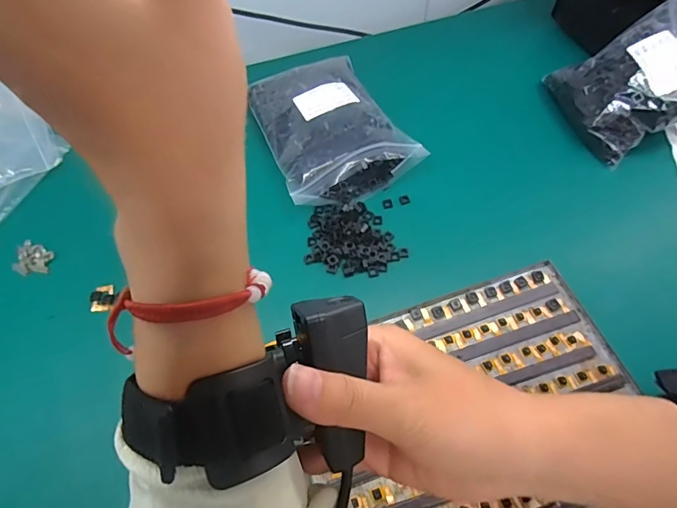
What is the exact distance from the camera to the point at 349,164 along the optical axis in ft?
1.355

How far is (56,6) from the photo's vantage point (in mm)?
110

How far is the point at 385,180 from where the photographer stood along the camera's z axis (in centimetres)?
44.7

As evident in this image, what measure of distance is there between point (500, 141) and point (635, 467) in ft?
1.412

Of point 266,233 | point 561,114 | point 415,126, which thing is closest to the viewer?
point 266,233

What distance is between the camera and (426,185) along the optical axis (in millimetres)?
616

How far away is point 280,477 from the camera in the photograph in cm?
16.5

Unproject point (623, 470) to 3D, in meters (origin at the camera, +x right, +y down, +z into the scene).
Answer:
(0.122, 0.093, 0.194)

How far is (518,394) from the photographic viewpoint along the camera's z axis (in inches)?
7.85

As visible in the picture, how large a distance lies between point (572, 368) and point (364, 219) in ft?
0.703

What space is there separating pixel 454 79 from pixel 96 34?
0.548 m

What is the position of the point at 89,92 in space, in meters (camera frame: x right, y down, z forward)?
(-0.068, -0.044, 0.124)

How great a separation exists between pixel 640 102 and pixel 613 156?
0.053 meters

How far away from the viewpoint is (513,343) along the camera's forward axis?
1.190ft

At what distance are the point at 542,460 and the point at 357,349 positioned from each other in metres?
0.091

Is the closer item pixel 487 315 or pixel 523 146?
pixel 487 315

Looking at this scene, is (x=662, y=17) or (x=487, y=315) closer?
(x=487, y=315)

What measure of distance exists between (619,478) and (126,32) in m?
0.247

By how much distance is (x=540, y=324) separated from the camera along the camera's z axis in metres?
0.369

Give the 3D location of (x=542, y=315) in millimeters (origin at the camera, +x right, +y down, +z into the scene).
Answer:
(168, 51, 372)

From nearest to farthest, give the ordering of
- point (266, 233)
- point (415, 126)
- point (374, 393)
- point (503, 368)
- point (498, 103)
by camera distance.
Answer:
point (374, 393), point (503, 368), point (266, 233), point (498, 103), point (415, 126)

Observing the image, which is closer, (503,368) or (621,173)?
(503,368)

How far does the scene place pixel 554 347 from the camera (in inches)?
14.14
